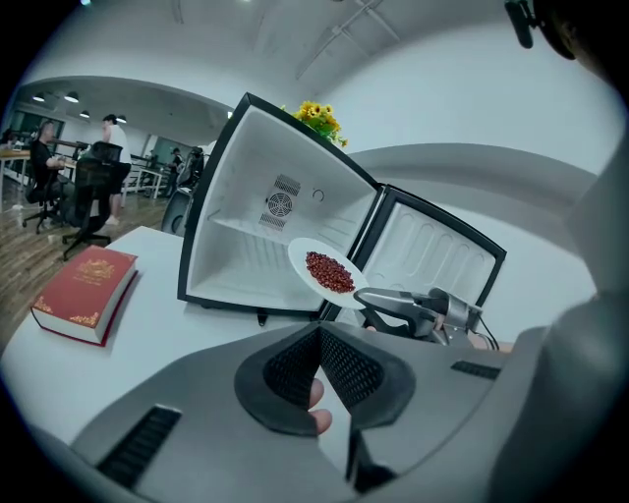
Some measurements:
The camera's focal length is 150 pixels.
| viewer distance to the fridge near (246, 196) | 441 millimeters |
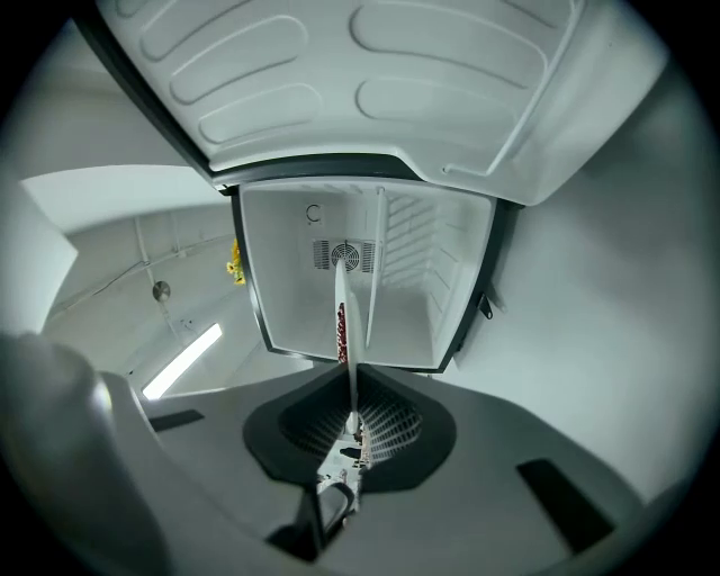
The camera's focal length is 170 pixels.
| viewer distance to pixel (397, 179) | 209 millimeters |
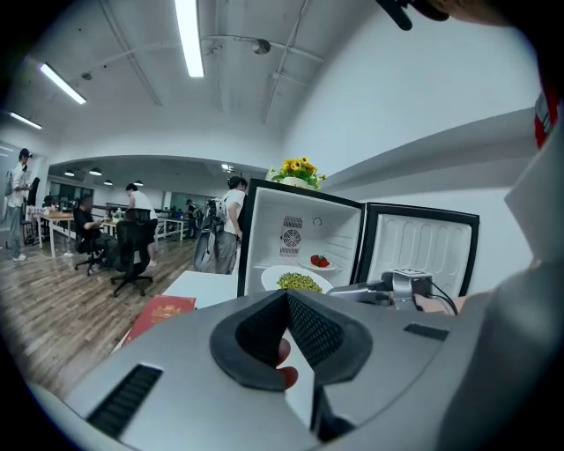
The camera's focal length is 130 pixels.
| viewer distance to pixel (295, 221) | 613 millimeters |
